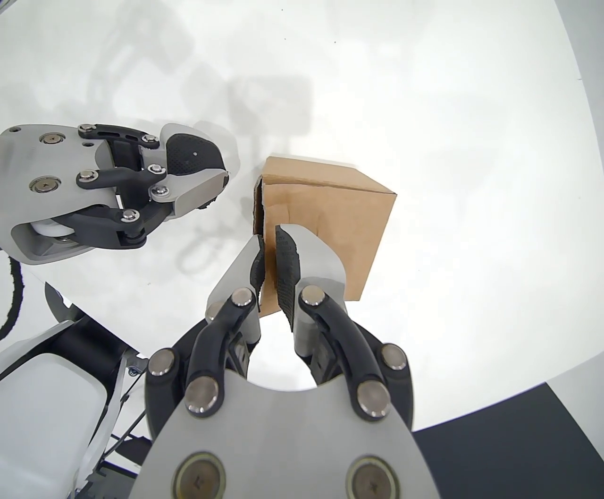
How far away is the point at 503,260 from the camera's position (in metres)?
0.227

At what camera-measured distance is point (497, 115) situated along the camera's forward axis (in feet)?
0.559

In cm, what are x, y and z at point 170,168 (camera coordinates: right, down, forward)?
(-7.9, -4.8, 14.6)

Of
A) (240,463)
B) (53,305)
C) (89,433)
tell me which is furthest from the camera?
(53,305)

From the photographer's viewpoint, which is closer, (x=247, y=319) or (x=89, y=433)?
(x=247, y=319)

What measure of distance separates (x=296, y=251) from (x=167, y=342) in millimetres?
329

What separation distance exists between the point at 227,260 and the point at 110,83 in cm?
19.3

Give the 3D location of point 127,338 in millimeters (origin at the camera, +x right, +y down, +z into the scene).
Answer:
(-246, 145, 331)

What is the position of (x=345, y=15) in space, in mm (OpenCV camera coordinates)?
(39, -164, 153)

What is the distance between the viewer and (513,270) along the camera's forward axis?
23.1cm

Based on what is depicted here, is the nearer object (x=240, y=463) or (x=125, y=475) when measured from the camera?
(x=240, y=463)

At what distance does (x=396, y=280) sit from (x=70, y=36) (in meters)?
0.380

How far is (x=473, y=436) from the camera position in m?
0.396

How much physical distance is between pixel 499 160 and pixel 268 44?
0.711 ft

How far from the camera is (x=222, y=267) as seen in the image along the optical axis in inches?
10.28

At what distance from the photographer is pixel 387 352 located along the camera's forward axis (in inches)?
2.79

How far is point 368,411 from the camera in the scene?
5.2 cm

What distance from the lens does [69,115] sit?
195mm

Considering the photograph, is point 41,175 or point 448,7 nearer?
point 41,175

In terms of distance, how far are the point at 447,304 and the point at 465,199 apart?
0.128 m

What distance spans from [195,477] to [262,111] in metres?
0.213

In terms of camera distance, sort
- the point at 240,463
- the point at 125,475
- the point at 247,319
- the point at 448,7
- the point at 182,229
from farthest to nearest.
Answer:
1. the point at 125,475
2. the point at 182,229
3. the point at 448,7
4. the point at 247,319
5. the point at 240,463

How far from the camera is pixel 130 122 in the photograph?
19.7cm
